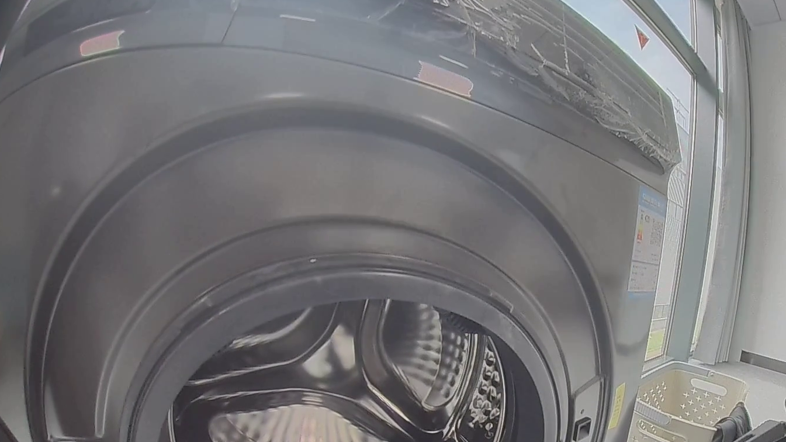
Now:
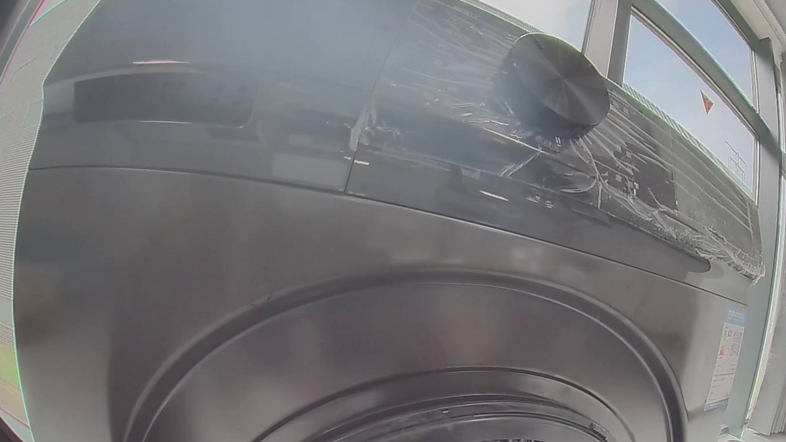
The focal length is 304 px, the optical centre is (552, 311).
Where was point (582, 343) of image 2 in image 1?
[468, 198]
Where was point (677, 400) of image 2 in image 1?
[595, 287]
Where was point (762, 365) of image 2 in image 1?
[703, 298]
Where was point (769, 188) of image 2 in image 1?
[706, 125]
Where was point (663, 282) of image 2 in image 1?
[559, 142]
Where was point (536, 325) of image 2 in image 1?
[411, 172]
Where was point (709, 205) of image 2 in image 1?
[610, 79]
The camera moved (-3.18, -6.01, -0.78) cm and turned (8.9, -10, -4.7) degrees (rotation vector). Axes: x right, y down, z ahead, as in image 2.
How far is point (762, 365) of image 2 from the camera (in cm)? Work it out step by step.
In image 1: (703, 298)
Lens distortion: too large to triangulate
Depth by eye: about 174.8 cm
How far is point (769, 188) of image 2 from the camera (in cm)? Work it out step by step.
In image 1: (706, 125)
Lens distortion: too large to triangulate
Depth by eye: about 168.9 cm
